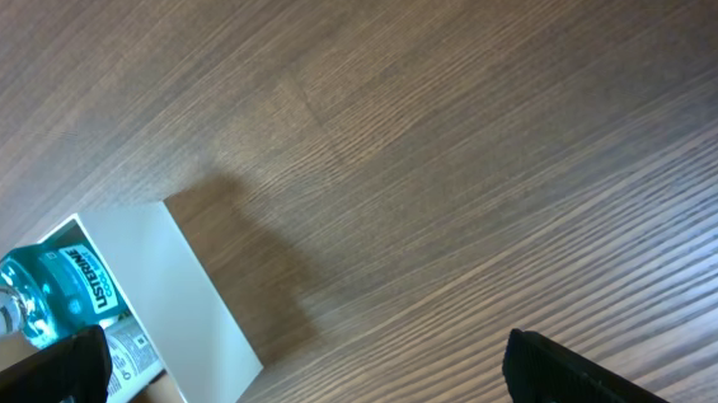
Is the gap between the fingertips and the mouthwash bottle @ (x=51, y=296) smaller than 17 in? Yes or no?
yes
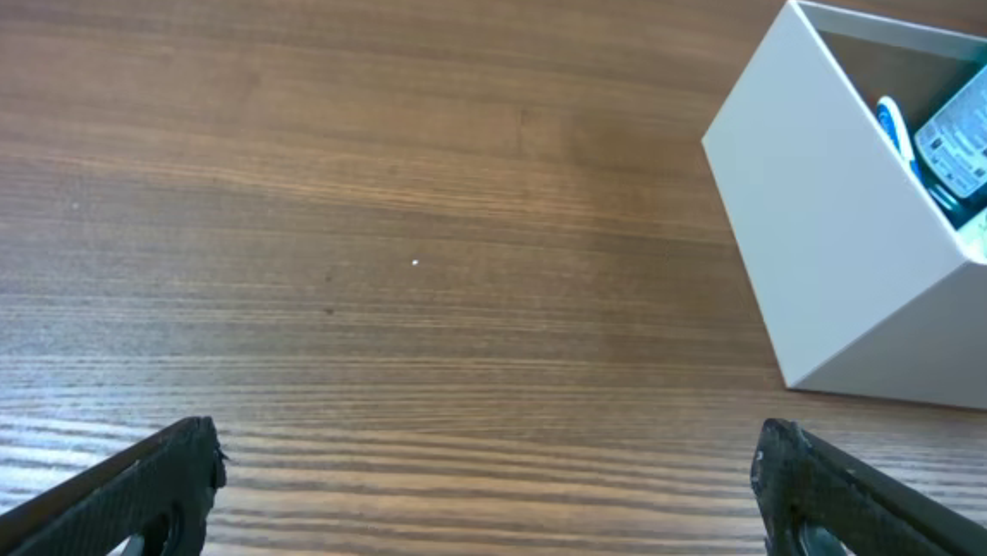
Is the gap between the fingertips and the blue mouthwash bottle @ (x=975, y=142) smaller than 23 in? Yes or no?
yes
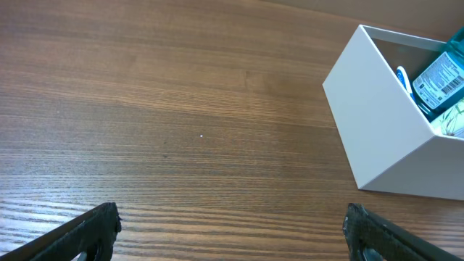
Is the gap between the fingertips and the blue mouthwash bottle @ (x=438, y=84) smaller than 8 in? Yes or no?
no
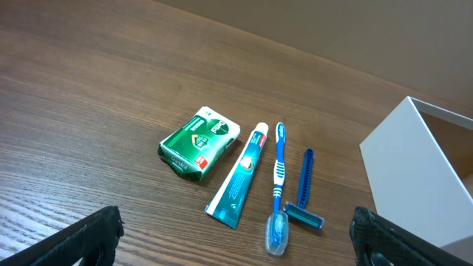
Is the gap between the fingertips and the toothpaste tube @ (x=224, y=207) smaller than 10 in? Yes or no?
yes
